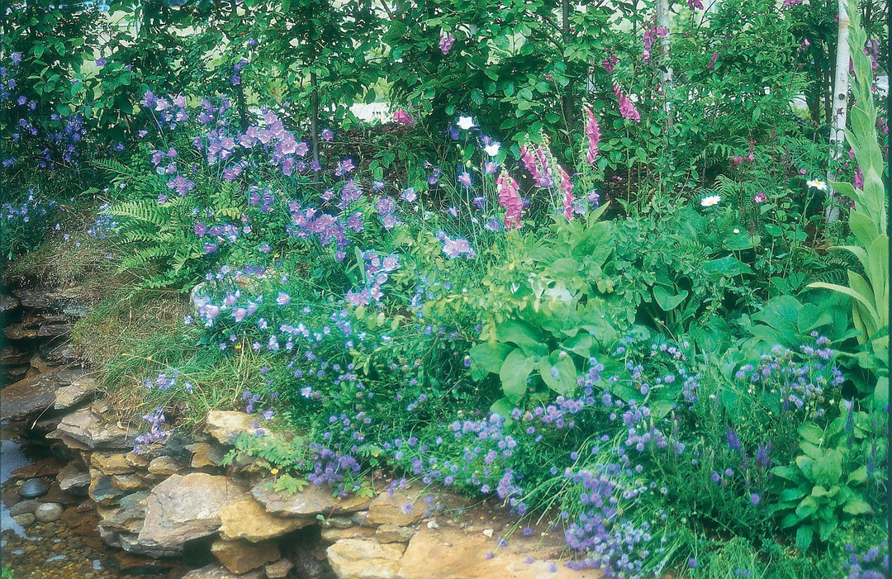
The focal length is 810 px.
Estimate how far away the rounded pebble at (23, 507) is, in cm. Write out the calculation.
Edges: (9, 508), (40, 503)
Physical size: about 15.2 cm
Apparent size = sqrt((40 - 9)^2 + (508 - 503)^2) = 31 px
Distance = focal length * physical size / apparent size = 810 * 15.2 / 31 = 397.2 cm
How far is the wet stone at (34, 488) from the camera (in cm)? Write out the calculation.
Edges: (18, 491), (49, 485)
Physical size: about 16.2 cm
Apparent size = sqrt((49 - 18)^2 + (491 - 485)^2) = 32 px
Distance = focal length * physical size / apparent size = 810 * 16.2 / 32 = 410.1 cm
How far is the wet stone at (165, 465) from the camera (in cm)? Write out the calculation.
Edges: (148, 467), (182, 467)
Physical size: about 16.4 cm
Apparent size = 182 - 148 = 34 px
Distance = focal length * physical size / apparent size = 810 * 16.4 / 34 = 390.7 cm
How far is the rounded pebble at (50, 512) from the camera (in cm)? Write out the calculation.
Edges: (34, 512), (63, 512)
Physical size: about 14.2 cm
Apparent size = 63 - 34 = 29 px
Distance = focal length * physical size / apparent size = 810 * 14.2 / 29 = 396.6 cm
